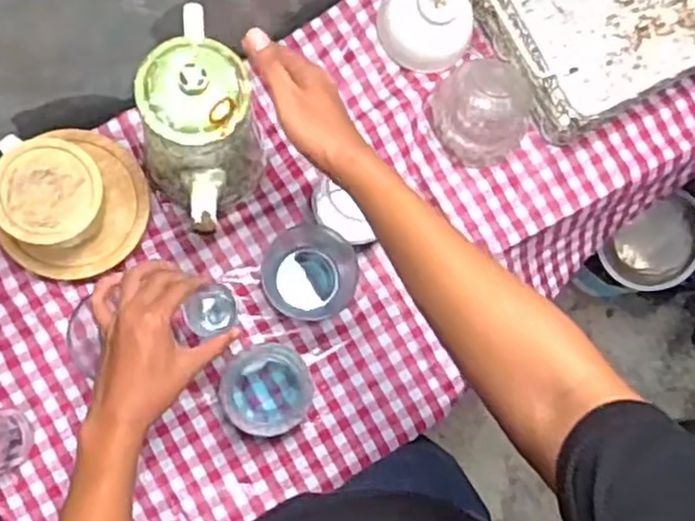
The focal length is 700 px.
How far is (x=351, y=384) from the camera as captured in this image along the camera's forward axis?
0.769 metres

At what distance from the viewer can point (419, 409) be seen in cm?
77.6

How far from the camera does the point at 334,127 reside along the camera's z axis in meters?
0.536

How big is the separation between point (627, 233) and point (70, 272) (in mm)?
1158

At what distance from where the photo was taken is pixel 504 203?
0.790 metres

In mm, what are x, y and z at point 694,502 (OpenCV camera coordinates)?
(150, 105, 302)

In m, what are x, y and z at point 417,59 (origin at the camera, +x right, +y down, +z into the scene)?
(0.079, -0.228, 0.794)

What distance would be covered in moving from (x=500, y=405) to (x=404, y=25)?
19.29 inches

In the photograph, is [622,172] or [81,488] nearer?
[81,488]

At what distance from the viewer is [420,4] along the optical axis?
759 millimetres

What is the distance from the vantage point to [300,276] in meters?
0.946

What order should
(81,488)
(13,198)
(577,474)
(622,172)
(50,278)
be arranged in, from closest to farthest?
(577,474) < (81,488) < (13,198) < (50,278) < (622,172)

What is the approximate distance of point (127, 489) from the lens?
0.510 metres

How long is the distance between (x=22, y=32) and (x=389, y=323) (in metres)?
0.458

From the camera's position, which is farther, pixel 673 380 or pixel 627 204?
pixel 673 380

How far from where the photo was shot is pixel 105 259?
725 mm

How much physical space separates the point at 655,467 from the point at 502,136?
48.3 cm

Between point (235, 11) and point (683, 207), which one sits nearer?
point (235, 11)

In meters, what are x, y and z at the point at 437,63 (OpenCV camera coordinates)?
(0.103, -0.226, 0.800)

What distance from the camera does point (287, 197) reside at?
0.780m

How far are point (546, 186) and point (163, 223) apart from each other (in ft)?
1.423

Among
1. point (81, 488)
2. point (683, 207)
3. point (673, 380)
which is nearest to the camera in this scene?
point (81, 488)

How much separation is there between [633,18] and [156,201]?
61.0cm
